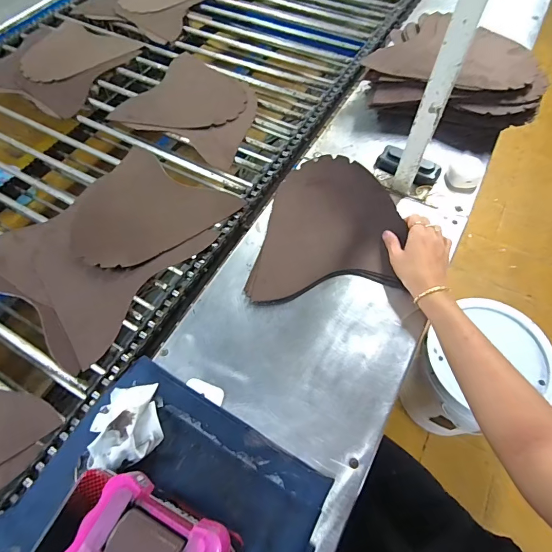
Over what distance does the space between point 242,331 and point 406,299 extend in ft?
0.775

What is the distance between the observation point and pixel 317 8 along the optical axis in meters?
1.001

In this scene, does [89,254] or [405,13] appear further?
[405,13]

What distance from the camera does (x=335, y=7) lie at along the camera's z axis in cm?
100.5

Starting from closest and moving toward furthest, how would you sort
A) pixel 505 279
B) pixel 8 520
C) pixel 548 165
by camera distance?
pixel 8 520 → pixel 505 279 → pixel 548 165

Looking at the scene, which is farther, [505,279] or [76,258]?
[505,279]

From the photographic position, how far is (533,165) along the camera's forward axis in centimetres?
161.5

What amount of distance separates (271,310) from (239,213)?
20.2 centimetres

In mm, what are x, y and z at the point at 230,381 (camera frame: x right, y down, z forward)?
(-58, 134, 463)

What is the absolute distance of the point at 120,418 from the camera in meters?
0.396

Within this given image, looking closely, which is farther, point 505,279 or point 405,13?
point 505,279

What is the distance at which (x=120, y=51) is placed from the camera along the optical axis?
87.3 cm

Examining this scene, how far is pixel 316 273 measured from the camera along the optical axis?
1.767 ft

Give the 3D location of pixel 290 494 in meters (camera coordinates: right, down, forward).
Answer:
(0.016, 0.237, 0.395)

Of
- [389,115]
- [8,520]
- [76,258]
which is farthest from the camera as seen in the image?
[389,115]

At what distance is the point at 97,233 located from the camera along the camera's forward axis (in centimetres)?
59.4

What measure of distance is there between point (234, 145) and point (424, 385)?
770mm

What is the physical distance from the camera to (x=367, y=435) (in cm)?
43.4

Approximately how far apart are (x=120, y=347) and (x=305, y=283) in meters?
0.276

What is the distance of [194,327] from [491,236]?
139.8 cm

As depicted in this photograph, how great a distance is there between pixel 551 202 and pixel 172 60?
5.398ft

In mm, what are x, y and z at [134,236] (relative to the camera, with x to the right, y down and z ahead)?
(-231, -65, 596)

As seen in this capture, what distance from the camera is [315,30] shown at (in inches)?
37.16
